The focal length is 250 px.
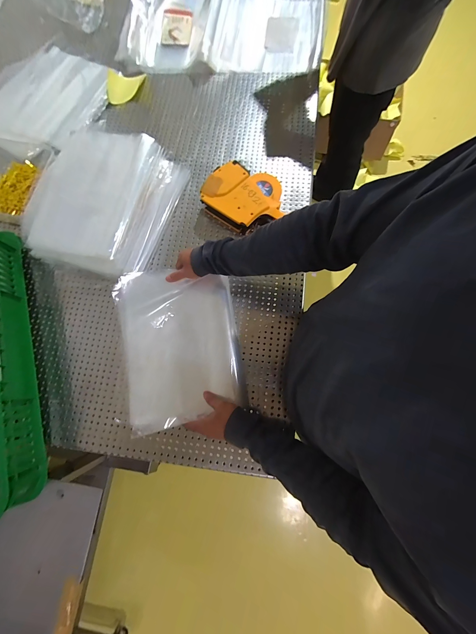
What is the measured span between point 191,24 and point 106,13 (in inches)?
10.49

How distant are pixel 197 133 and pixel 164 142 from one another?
94mm

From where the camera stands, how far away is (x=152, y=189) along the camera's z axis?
55.7 centimetres

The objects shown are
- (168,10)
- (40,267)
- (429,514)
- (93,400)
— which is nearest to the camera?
(429,514)

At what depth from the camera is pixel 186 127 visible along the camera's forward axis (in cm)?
66.6

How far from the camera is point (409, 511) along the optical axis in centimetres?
19.4

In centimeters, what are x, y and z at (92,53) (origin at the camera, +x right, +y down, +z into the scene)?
(-42.2, -76.4, 71.5)

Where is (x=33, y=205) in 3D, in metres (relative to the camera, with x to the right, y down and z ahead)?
(-0.450, -0.246, 0.542)

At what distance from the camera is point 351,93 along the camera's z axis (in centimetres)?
79.8

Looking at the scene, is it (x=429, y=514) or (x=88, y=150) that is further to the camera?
(x=88, y=150)

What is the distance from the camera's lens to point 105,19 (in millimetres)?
754

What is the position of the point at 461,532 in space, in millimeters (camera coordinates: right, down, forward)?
(153, 148, 170)

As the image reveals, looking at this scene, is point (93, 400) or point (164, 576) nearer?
point (93, 400)

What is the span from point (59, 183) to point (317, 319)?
618 mm

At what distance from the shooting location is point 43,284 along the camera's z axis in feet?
1.93

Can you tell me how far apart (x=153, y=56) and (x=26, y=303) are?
2.618 ft

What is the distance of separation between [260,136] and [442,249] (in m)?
0.65

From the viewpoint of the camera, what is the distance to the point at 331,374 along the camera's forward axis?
11.88 inches

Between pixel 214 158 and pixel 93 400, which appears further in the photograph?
pixel 214 158

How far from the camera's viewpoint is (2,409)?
450 mm

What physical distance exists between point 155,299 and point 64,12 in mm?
967

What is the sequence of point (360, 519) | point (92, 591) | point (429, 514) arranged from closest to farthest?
point (429, 514) < point (360, 519) < point (92, 591)

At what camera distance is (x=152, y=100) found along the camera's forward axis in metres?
0.71
